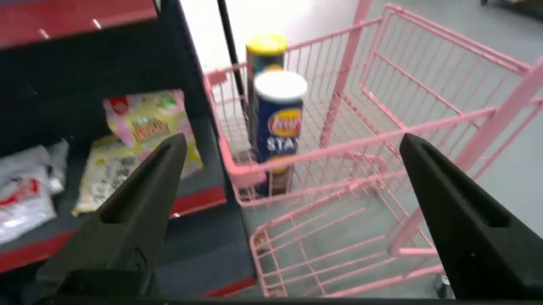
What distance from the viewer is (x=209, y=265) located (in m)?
0.94

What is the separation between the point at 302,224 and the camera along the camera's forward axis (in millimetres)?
1081

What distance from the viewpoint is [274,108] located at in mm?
348

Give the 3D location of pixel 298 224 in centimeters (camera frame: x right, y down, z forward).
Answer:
(10.6, 28.0, 110.1)

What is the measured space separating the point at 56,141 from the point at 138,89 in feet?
0.92

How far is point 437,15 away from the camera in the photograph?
101.21 inches

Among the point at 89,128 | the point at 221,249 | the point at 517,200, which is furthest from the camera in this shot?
the point at 517,200

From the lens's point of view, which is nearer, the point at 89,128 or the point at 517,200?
the point at 89,128

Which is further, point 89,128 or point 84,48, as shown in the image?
point 89,128

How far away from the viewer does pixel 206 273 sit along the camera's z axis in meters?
0.93

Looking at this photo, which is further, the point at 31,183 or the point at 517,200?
the point at 517,200

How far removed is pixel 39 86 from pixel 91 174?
0.815 feet

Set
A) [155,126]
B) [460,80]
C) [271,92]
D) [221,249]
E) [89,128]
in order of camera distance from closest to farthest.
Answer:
1. [271,92]
2. [155,126]
3. [89,128]
4. [221,249]
5. [460,80]

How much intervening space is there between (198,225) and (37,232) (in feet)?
1.63

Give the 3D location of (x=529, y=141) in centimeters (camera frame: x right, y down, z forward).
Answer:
(124.4, -5.8, 135.8)

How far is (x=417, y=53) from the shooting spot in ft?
6.97

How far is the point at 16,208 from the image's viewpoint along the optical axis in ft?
2.05

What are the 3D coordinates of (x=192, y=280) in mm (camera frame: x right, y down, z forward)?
(-257, 418, 913)

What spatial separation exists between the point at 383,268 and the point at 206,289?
606 mm

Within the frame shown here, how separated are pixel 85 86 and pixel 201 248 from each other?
615 millimetres

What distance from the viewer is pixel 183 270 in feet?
3.07

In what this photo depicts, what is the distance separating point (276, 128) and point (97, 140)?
2.137 ft

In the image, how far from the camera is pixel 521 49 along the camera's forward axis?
2086 millimetres
